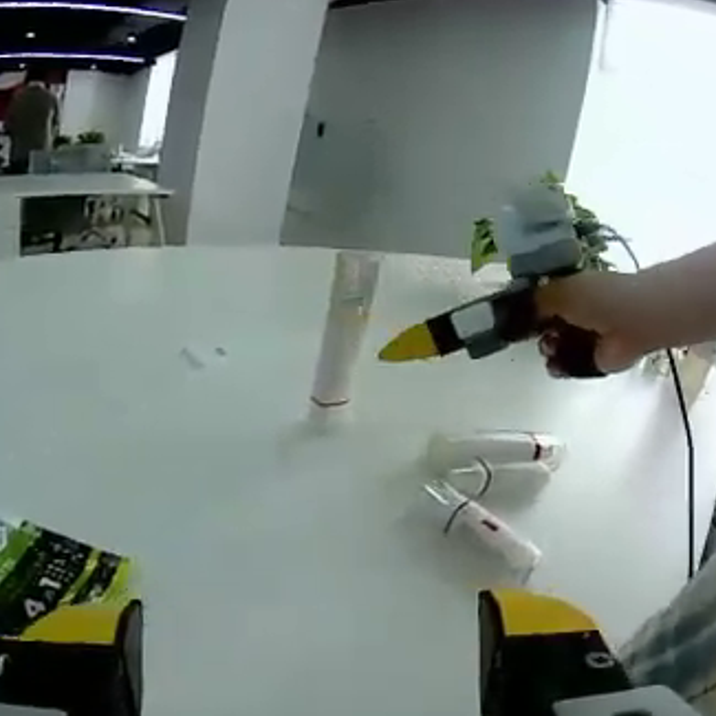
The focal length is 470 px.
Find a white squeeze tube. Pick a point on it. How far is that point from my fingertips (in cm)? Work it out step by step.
Where the fingertips would meet: pixel (294, 568), depth ~ 12.4 cm
White squeeze tube: pixel (358, 269), depth ~ 40.0 cm
Forward = object depth - fingertip depth = 40.0 - 12.4 = 27.6 cm
Right of the fingertips ~ 5.1 cm
Down from the fingertips ~ -15.5 cm
Total distance = sqrt(forward**2 + right**2 + down**2) = sqrt(27.6**2 + 5.1**2 + (-15.5)**2) = 32.1 cm
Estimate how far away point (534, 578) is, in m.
0.331
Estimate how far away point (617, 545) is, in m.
0.373
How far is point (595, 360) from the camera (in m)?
0.307
